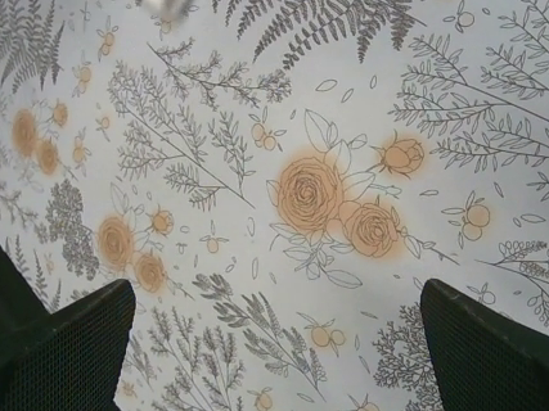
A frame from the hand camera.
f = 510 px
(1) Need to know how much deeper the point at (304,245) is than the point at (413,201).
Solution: 0.037m
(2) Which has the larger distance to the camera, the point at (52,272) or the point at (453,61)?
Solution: the point at (52,272)
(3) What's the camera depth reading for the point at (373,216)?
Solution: 0.251m
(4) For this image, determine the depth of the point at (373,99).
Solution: 0.248m
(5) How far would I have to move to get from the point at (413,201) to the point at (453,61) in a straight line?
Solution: 0.065m
